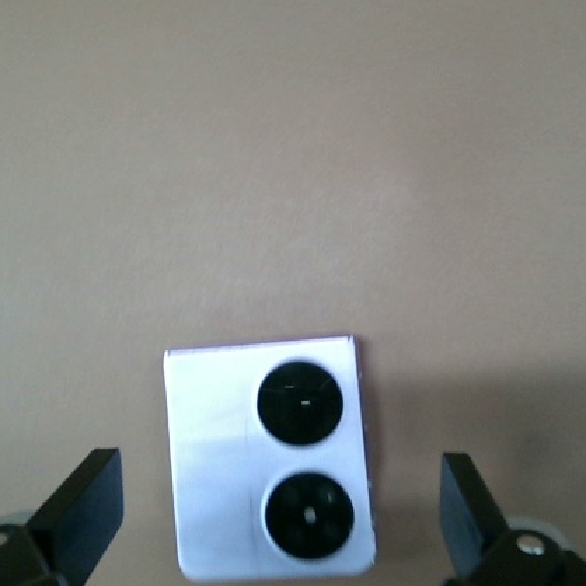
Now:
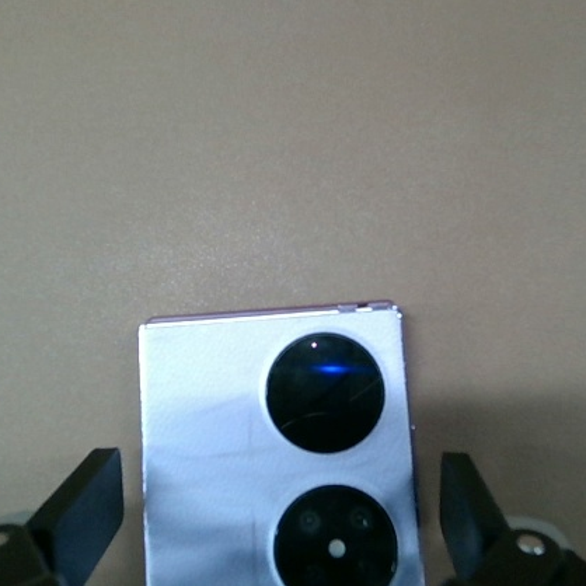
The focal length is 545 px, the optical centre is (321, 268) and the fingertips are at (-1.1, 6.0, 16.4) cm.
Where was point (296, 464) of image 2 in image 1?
[280, 456]
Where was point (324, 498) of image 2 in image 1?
[300, 480]
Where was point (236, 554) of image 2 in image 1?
[238, 519]
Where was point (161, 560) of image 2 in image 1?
[187, 519]
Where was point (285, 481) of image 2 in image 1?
[272, 468]
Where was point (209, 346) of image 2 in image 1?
[215, 370]
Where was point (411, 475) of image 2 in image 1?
[364, 463]
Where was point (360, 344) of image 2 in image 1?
[325, 367]
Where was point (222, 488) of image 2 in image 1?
[227, 473]
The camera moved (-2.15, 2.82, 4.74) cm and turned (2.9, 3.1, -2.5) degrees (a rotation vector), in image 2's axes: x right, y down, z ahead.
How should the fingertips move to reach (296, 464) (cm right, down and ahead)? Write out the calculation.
Same point in image 1: (280, 456)
Lens distortion: small
Corrected for the turn = (280, 456) rotated by (-2.9, -3.1, 2.5) degrees = (240, 486)
Shift in x = 240 - 296 = -56 px
Pixels from centre = 240 - 321 = -81 px
Depth = (focal length * move right - pixels from centre * move ahead) / shift = (545 * (-2.15) - (-81) * 4.74) / (-56) = (-1171.75 - (-383.94)) / (-56) = -787.81 / (-56) = 14.1 cm
Right of the camera = (x - centre x) * depth / focal length = (296 - 321) * 14.1 / 545 = -0.6 cm
Down from the camera = (y - centre y) * depth / focal length = (464 - 268) * 14.1 / 545 = 5.1 cm
Offset = (right, down, depth) - fingertips = (-0.6, 5.1, 14.1) - (-1.1, 6.0, 16.4) = (0.5, -0.9, -2.3) cm
Is that point where the fingertips would close? maybe
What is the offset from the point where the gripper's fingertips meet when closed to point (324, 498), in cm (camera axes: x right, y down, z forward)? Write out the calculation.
Same point in image 1: (300, 480)
Lens distortion: small
Corrected for the turn = (300, 480) rotated by (-2.9, -3.1, 2.5) degrees = (260, 512)
Shift in x = 260 - 324 = -64 px
Pixels from centre = 260 - 321 = -61 px
Depth = (focal length * move right - pixels from centre * move ahead) / shift = (545 * (-2.15) - (-61) * 4.74) / (-64) = (-1171.75 - (-289.14)) / (-64) = -882.61 / (-64) = 13.8 cm
Right of the camera = (x - centre x) * depth / focal length = (324 - 321) * 13.8 / 545 = 0.1 cm
Down from the camera = (y - centre y) * depth / focal length = (498 - 268) * 13.8 / 545 = 5.8 cm
Offset = (right, down, depth) - fingertips = (0.1, 5.8, 13.8) - (-1.1, 6.0, 16.4) = (1.2, -0.2, -2.6) cm
Is that point where the fingertips would close? maybe
